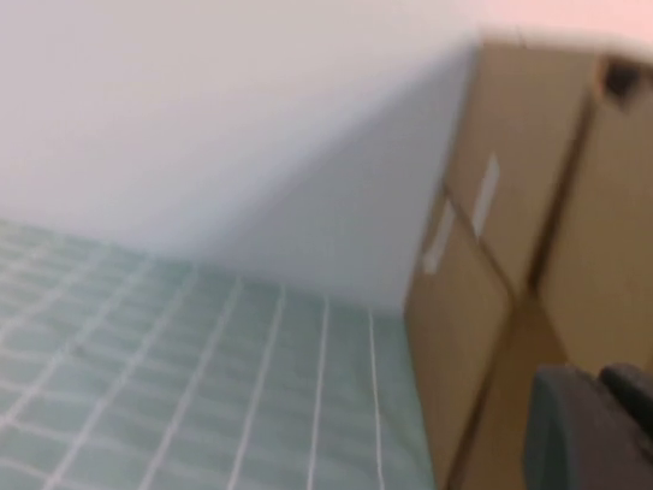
The surface at (236, 453) — depth? Measure in centimetres. 47.7 centimetres.
The surface at (576, 438) — depth? Measure in centimetres. 9.1 centimetres.
The surface at (571, 279) — depth? Measure in centimetres. 38.3 centimetres.
The surface at (218, 367) — depth? Measure in centimetres. 58.2 centimetres.
The surface at (262, 70) — depth? Measure in centimetres. 68.5 centimetres.
The surface at (385, 434) — depth? Measure in centimetres. 55.4 centimetres.
What is the distance between the camera and the surface at (458, 124)? Measure in centimetres. 69.1 centimetres.
Could you work out the distance between the surface at (385, 434) and the surface at (576, 438)? Measure in centimetres. 47.9 centimetres.
